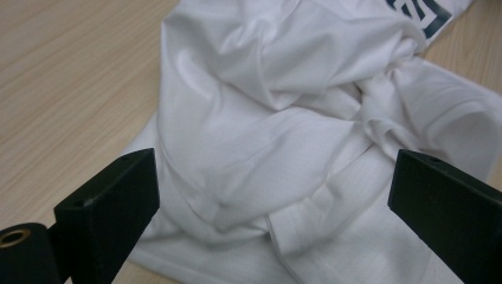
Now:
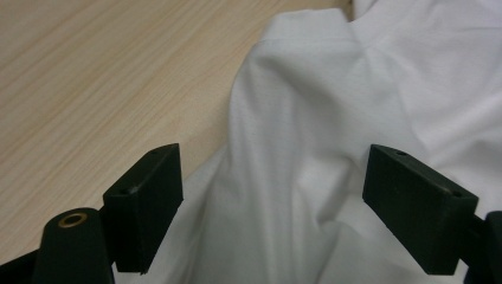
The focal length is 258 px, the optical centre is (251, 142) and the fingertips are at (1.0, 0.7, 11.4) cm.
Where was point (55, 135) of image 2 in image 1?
[11, 152]
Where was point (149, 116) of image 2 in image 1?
[102, 135]
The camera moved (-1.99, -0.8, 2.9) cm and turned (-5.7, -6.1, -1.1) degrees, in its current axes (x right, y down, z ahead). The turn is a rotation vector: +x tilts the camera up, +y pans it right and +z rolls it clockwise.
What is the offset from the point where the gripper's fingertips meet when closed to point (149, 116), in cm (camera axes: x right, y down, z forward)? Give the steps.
In image 1: (102, 135)
Lens distortion: small
With the camera's turn undone = (102, 135) rotated by (5.7, 6.1, 1.1) degrees = (136, 108)
Shift in x = 136 - 149 = -13 px
Pixels from centre = 136 - 251 = -115 px
Depth = (focal length * move right - pixels from centre * move ahead) / shift = (258 * (-1.99) - (-115) * 2.9) / (-13) = (-513.42 - (-333.5)) / (-13) = -179.92 / (-13) = 13.8 cm
Right of the camera = (x - centre x) * depth / focal length = (149 - 251) * 13.8 / 258 = -5.5 cm
Down from the camera = (y - centre y) * depth / focal length = (116 - 142) * 13.8 / 258 = -1.4 cm
Offset = (right, down, depth) - fingertips = (-5.5, -1.4, 13.8) - (1.0, 0.7, 11.4) = (-6.5, -2.1, 2.4) cm
Between the fingers? no
